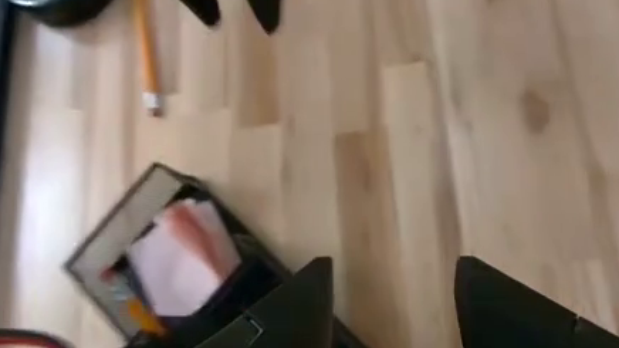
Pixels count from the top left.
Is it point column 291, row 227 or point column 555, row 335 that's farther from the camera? point column 291, row 227
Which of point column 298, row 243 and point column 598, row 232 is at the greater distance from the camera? point column 298, row 243
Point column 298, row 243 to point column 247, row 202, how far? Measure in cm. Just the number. 5.6
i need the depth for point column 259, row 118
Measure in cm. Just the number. 39.7
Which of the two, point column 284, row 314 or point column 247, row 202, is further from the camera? point column 247, row 202
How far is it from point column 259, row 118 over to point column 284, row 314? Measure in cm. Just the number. 33.2
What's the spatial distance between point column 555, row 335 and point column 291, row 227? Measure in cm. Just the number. 30.3
